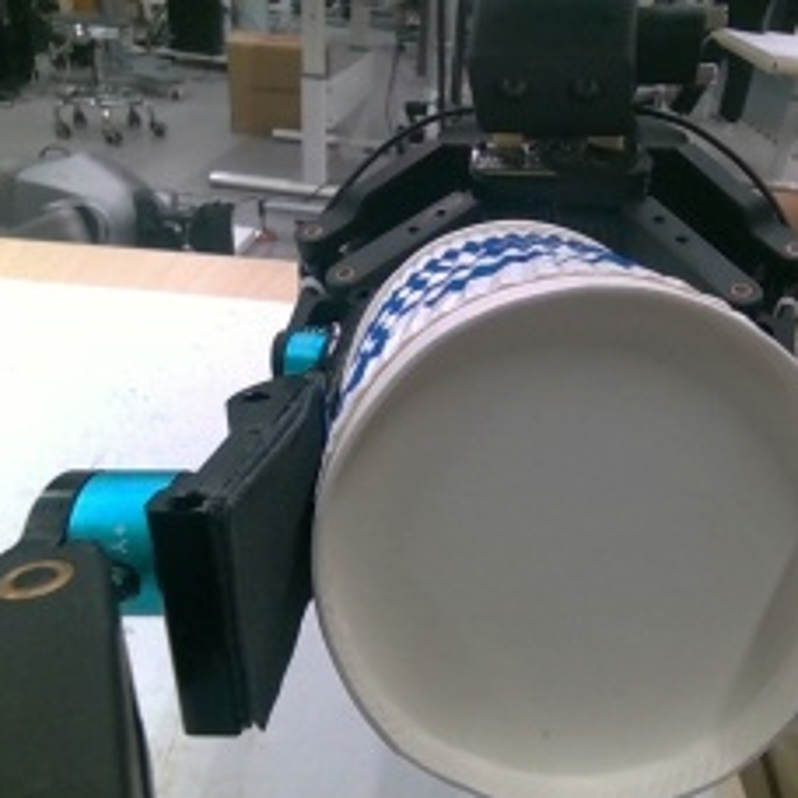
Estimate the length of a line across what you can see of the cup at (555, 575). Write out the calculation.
Actual size: about 5.9 cm
Endpoints: (456, 783), (691, 291)
Apparent size = sqrt((691 - 456)^2 + (783 - 291)^2) = 545 px
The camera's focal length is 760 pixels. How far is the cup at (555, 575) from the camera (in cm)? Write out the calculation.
Depth = focal length * actual size / apparent size = 760 * 5.9 / 545 = 8.2 cm
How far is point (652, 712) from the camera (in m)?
0.09
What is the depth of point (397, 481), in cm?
8.3
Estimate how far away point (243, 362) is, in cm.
41.9
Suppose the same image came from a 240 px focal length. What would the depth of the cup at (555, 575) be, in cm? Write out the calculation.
Depth = focal length * actual size / apparent size = 240 * 5.9 / 545 = 2.6 cm
